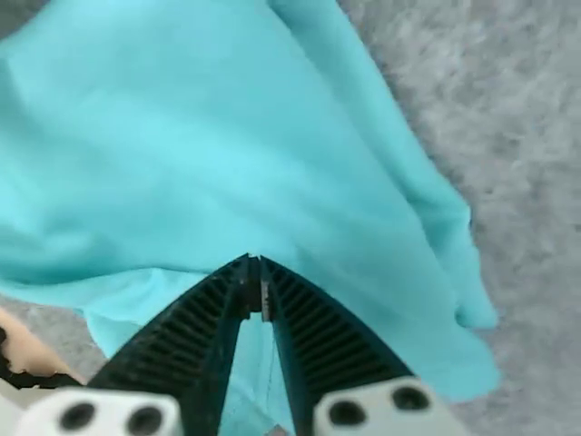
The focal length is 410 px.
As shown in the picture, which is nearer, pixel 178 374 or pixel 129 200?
pixel 178 374

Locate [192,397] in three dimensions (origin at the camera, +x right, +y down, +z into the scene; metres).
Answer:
(-0.017, 0.035, 0.078)

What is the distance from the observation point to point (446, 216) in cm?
13.1

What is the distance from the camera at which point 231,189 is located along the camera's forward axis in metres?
0.139

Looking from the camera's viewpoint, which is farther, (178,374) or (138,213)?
(138,213)

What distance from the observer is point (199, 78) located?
0.406 feet

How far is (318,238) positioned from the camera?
0.142 metres

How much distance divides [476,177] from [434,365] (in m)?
0.069

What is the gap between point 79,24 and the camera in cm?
12.0

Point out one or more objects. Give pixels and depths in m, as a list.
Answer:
- teal shirt (228, 136): 0.131 m

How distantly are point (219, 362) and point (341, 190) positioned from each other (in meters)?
0.065

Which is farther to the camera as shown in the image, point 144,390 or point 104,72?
point 104,72

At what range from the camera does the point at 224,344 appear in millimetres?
100

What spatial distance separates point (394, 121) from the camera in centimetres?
12.1

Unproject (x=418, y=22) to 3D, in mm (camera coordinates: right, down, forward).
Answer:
(37, -52, 114)

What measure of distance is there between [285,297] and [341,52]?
6.9 centimetres

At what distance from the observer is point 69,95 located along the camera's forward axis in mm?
132

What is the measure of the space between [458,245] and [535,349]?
2.75 inches
